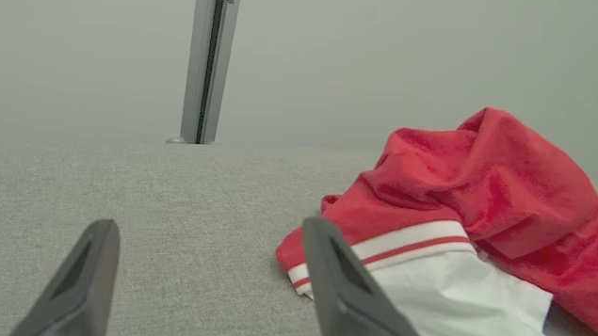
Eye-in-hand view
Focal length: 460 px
### Estimate how far from the lens the surface at [235, 107] is.
A: 78 cm
B: 42 cm
A

### Kindly provide the distance between the surface at [1, 244] and the surface at [100, 71].
A: 22 cm
B: 48 cm
B

### How far is the surface at [146, 238] away from the surface at [235, 107]?
A: 195 cm
B: 27 cm
C: 52 cm
D: 100 cm
C

### How far is the surface at [491, 248] from me, looking through this camera?
A: 45 cm
B: 21 cm
C: 31 cm
D: 14 cm
C

